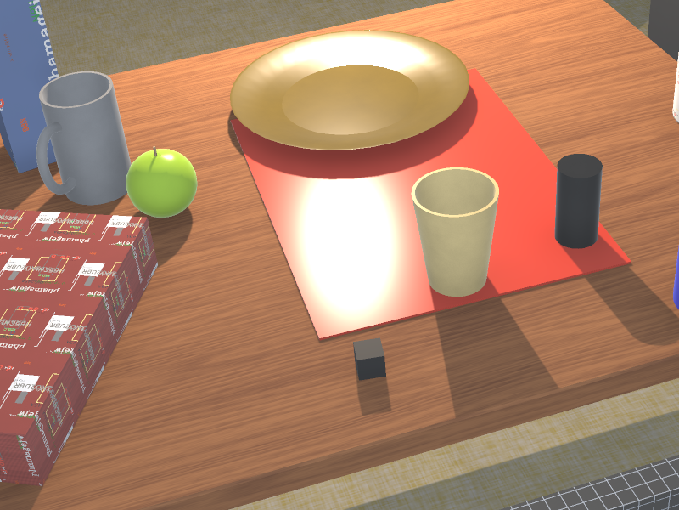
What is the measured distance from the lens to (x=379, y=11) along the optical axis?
282.9 centimetres

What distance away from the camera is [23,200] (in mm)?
1196

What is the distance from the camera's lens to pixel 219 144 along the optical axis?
125.1 cm

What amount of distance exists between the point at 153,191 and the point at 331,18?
179.5 centimetres

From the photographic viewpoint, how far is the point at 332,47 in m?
1.372

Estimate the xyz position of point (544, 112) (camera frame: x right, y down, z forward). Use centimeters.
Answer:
(22.0, -15.2, 124.8)

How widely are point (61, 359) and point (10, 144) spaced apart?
38.5 centimetres

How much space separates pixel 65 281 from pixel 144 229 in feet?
0.315

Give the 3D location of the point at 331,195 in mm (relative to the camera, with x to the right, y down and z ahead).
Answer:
(-8, -58, 1152)

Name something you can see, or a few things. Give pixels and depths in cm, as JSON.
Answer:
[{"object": "cylinder", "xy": [578, 201], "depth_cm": 102.1}, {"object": "cube", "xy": [369, 359], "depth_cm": 93.1}]

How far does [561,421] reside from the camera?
67.27 inches

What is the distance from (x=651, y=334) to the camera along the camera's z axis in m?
0.959

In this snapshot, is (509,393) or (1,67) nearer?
(509,393)

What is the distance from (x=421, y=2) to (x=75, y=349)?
208.5 cm

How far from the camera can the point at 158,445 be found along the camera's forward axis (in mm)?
904

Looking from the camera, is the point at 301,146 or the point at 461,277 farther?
the point at 301,146

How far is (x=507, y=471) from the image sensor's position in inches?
64.61

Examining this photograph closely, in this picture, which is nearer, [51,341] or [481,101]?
[51,341]
